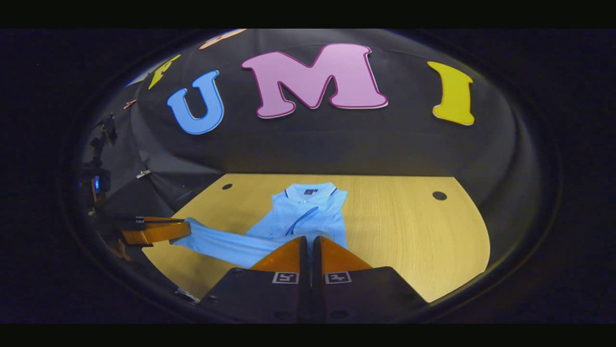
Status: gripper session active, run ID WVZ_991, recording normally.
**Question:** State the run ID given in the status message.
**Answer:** WVZ_991

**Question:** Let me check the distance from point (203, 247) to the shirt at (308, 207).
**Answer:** Approx. 0.361m.

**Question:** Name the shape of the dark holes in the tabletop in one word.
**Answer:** Round

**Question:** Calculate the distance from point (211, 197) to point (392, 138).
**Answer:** Approx. 0.819m.

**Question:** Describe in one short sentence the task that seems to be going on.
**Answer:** Grippers appear to be folding a light blue shirt on a table.

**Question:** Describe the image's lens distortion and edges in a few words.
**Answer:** Fisheye view with dark, rounded edges

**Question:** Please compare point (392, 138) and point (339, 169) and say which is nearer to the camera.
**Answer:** Point (392, 138).

